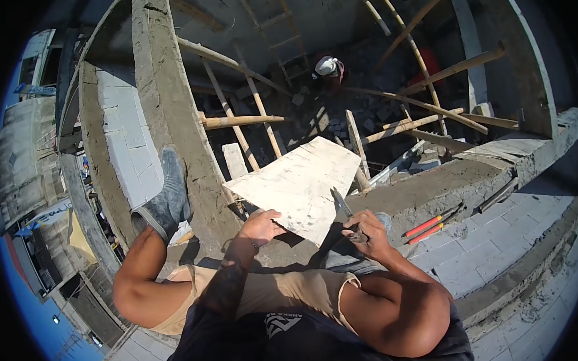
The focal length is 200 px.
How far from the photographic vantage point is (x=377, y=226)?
366 mm

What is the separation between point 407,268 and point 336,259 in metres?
0.183

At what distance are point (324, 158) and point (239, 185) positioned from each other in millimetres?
492

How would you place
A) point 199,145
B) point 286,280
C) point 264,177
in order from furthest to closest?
point 199,145 → point 264,177 → point 286,280

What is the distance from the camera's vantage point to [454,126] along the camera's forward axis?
4.481ft

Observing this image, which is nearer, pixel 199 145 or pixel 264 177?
pixel 264 177

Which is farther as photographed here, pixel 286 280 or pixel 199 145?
pixel 199 145

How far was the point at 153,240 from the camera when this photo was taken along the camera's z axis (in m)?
0.364

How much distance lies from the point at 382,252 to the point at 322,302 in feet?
0.526

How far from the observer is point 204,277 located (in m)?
0.368

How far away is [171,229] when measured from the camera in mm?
467

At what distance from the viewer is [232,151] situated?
86.6 cm

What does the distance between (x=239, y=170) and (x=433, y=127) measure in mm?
1871

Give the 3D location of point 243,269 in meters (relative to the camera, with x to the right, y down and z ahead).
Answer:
(-0.092, 0.177, 0.361)

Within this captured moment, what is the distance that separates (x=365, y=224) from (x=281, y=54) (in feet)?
7.312

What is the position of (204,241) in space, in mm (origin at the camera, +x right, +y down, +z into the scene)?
(-318, 225, 670)

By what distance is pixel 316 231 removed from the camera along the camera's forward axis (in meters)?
0.445

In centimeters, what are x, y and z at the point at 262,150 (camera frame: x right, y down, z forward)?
(-48.1, -55.2, 356.1)

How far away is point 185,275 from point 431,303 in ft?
1.546

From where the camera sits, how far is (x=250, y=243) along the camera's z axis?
38.9cm

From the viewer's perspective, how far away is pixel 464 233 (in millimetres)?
1060

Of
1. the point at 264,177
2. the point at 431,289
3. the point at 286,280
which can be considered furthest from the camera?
the point at 264,177
